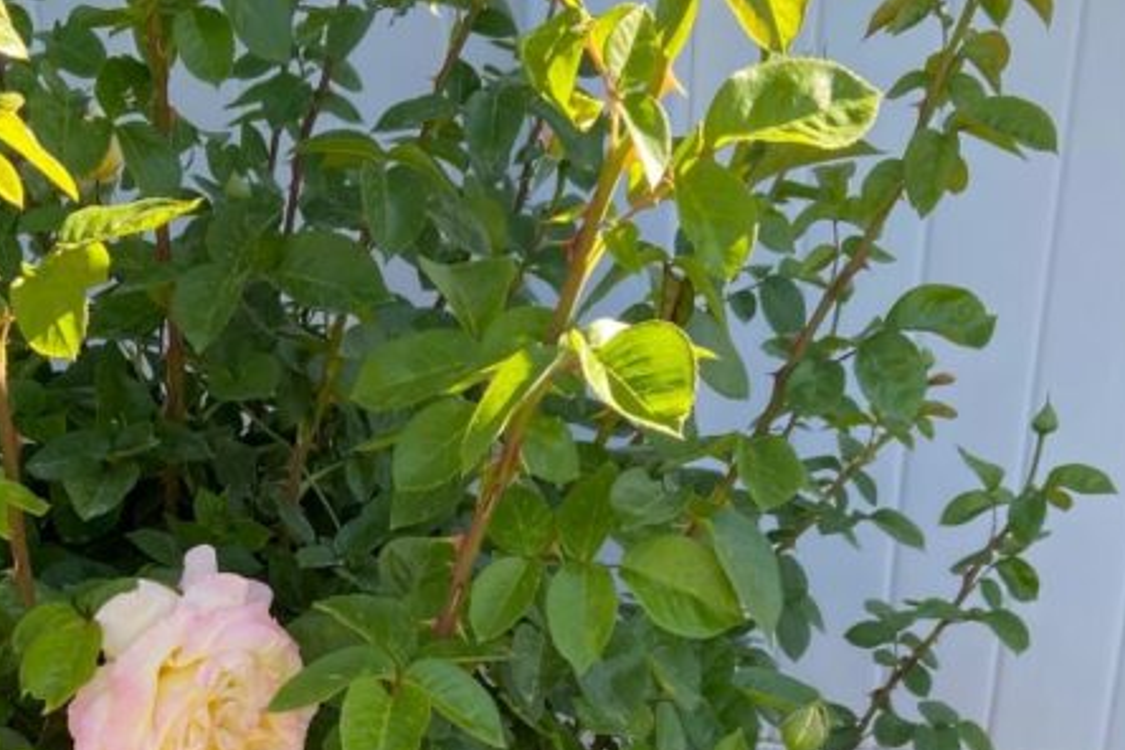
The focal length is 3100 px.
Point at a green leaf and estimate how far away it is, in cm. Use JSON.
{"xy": [791, 105], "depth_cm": 102.3}
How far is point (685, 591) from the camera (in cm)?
118.4
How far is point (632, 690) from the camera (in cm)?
129.6
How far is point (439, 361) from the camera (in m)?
1.17
